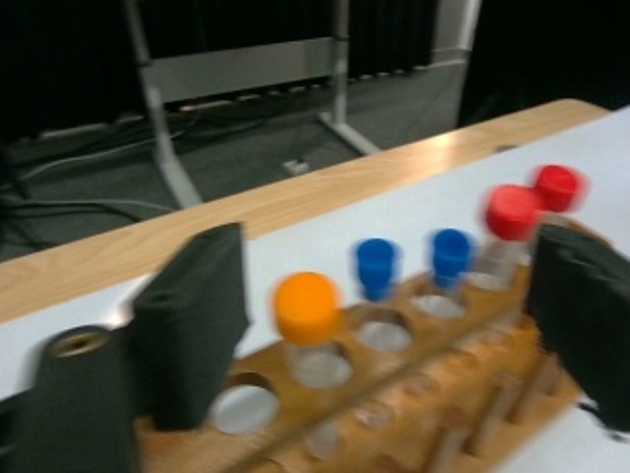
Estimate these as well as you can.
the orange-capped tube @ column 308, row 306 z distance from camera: 5.0 inches.
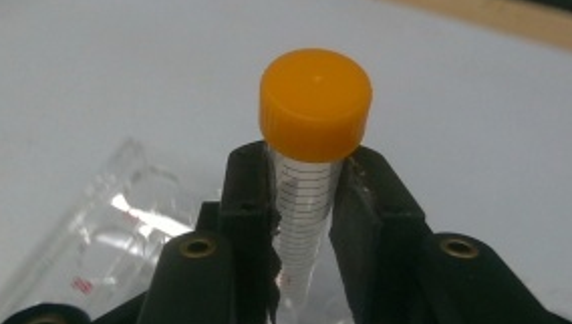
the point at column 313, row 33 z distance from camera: 12.5 inches.
